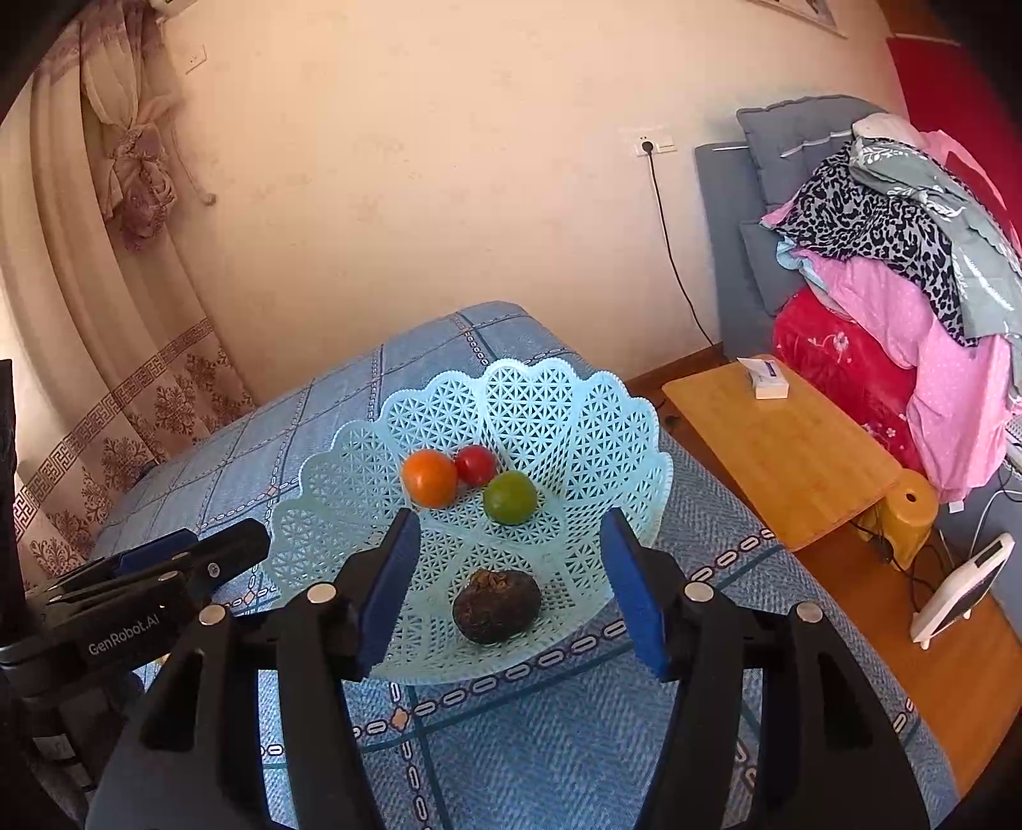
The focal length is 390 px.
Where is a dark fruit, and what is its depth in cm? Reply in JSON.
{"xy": [497, 605], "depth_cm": 14.6}
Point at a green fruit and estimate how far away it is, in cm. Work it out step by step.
Pixel: (510, 497)
Edges: (482, 498), (538, 498)
Size in pixels = 538 - 482 = 56 px
Physical size ~ 3.1 cm
Distance = focal length * physical size / size in pixels = 390 * 3.1 / 56 = 21.6 cm
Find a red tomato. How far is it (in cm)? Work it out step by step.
Pixel: (476, 465)
Edges: (458, 474), (495, 456)
Size in pixels = sqrt((495 - 458)**2 + (474 - 456)**2) = 41 px
Physical size ~ 2.6 cm
Distance = focal length * physical size / size in pixels = 390 * 2.6 / 41 = 24.7 cm
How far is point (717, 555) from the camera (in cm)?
16.3
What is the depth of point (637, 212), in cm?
111.9
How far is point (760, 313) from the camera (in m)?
1.125
